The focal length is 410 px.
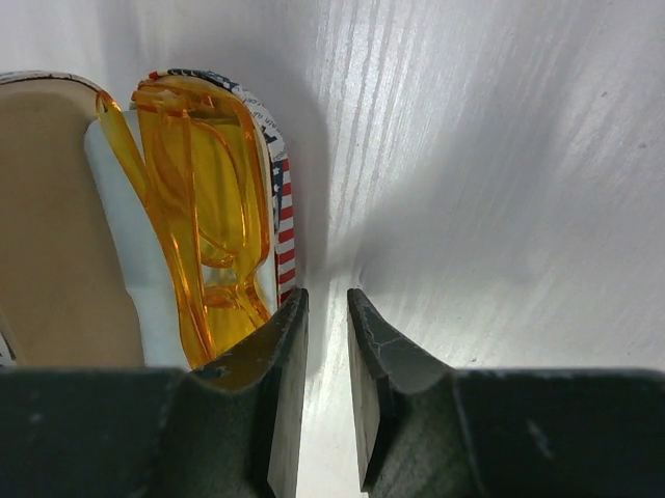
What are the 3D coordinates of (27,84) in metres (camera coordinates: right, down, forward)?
(-0.072, -0.039, 0.095)

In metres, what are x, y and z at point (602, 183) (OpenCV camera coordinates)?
(0.070, -0.018, 0.105)

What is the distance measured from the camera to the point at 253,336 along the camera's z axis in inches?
3.83

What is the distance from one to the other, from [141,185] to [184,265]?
27mm

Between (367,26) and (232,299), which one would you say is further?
(232,299)

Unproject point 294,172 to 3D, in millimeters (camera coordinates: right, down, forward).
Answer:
(-13, -27, 139)

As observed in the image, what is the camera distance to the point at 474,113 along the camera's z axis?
0.11 metres

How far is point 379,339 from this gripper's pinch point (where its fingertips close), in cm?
5.6

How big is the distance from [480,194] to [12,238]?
125 mm

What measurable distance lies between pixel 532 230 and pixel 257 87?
95mm

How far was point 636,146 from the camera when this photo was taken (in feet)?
0.32

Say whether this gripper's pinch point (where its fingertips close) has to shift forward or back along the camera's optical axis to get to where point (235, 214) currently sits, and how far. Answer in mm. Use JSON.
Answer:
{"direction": "back", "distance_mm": 27}

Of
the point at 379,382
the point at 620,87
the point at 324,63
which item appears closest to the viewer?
the point at 379,382

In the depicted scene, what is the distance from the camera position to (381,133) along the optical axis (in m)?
0.12

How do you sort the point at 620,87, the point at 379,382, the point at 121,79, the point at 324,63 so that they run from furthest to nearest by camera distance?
the point at 121,79 > the point at 324,63 > the point at 620,87 > the point at 379,382

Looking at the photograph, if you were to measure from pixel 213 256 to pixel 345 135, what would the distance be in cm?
5.6

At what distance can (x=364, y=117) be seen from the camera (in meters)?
0.12

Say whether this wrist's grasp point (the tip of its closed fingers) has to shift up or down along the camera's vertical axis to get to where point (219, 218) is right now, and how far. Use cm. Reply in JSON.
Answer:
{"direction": "up", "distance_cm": 2.7}

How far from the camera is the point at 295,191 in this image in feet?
0.47

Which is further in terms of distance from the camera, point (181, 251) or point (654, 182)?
point (181, 251)

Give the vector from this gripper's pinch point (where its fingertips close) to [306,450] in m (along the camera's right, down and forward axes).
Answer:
(-0.013, 0.093, 0.072)

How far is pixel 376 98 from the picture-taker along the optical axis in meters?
0.12

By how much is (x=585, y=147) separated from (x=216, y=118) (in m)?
0.10

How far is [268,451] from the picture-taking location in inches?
2.40

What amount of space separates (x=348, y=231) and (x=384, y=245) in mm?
14

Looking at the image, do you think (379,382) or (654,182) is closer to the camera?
(379,382)

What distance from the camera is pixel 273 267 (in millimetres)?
130
